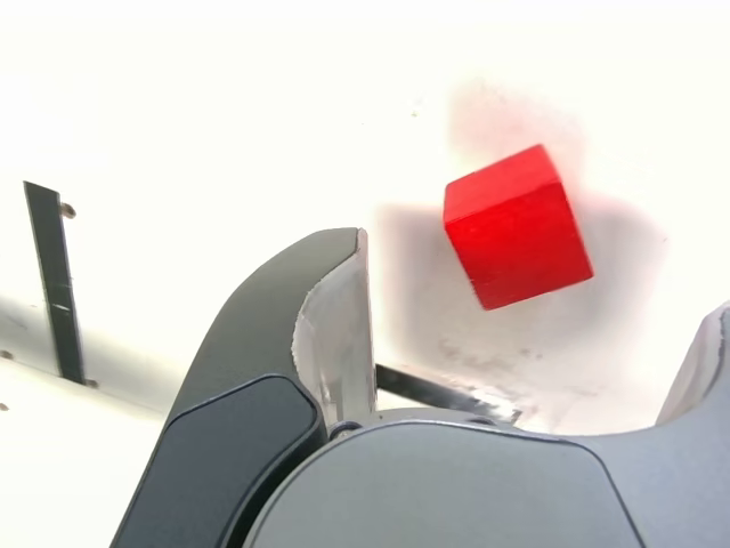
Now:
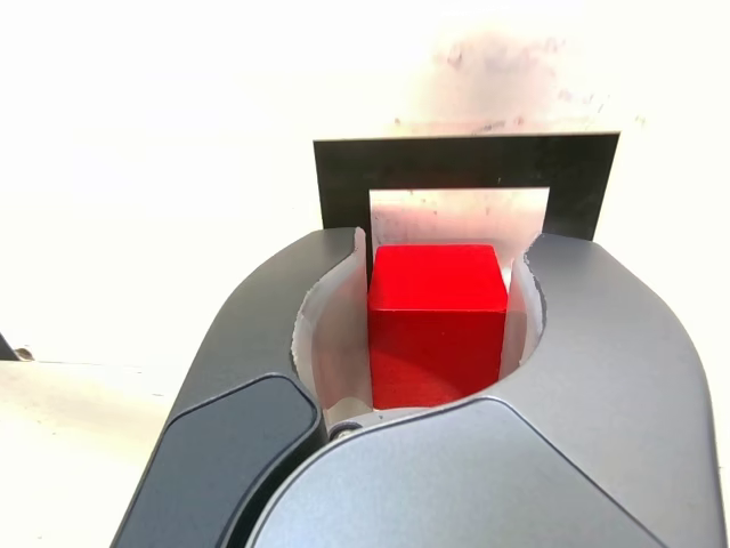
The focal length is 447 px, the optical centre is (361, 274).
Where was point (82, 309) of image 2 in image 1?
[155, 377]
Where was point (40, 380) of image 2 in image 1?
[94, 401]
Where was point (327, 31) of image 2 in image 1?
[386, 317]
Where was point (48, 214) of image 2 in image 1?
[165, 325]
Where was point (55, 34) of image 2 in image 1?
[227, 257]
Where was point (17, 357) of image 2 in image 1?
[86, 384]
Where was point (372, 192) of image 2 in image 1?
[377, 390]
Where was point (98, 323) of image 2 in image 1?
[161, 387]
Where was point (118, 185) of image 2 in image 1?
hidden
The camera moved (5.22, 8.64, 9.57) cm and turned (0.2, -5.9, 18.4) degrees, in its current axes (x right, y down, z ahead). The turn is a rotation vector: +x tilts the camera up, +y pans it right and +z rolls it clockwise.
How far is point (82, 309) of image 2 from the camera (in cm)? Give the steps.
Match in image 1: (155, 377)
Lens distortion: small
Corrected for the turn = (155, 377) rotated by (-0.2, 5.9, -18.4) degrees = (249, 425)
Shift in x = 249 - 82 = 167 px
Pixels from centre = 249 - 361 = -112 px
Depth = (focal length * move right - pixels from centre * move ahead) / shift = (447 * 5.22 - (-112) * 9.57) / 167 = (2333.34 - (-1071.84)) / 167 = 3405.18 / 167 = 20.4 cm
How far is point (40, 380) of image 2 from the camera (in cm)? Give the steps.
Match in image 1: (94, 401)
Lens distortion: small
Corrected for the turn = (94, 401) rotated by (-0.2, 5.9, -18.4) degrees = (202, 464)
Shift in x = 202 - 40 = 162 px
Pixels from centre = 202 - 361 = -159 px
Depth = (focal length * move right - pixels from centre * move ahead) / shift = (447 * 5.22 - (-159) * 9.57) / 162 = (2333.34 - (-1521.63)) / 162 = 3854.97 / 162 = 23.8 cm
